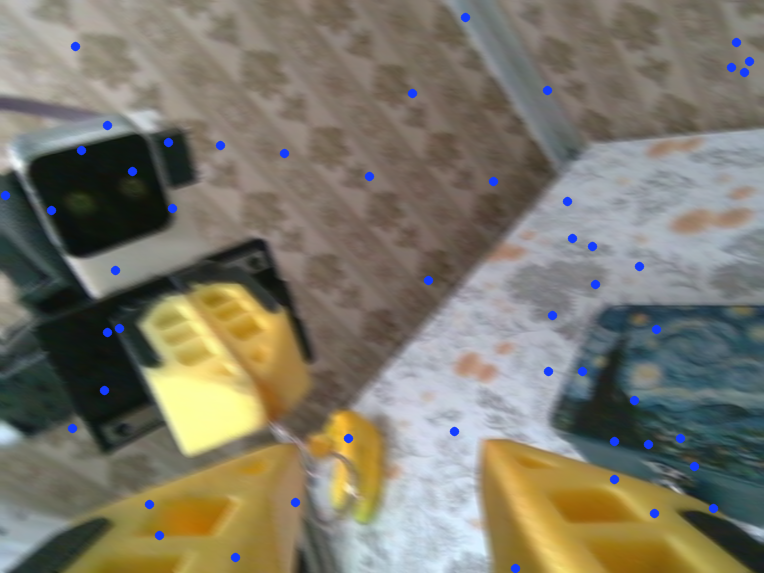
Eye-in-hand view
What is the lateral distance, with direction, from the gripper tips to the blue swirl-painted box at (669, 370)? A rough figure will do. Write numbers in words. right: twenty centimetres
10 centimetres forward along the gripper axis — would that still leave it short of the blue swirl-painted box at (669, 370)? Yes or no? yes
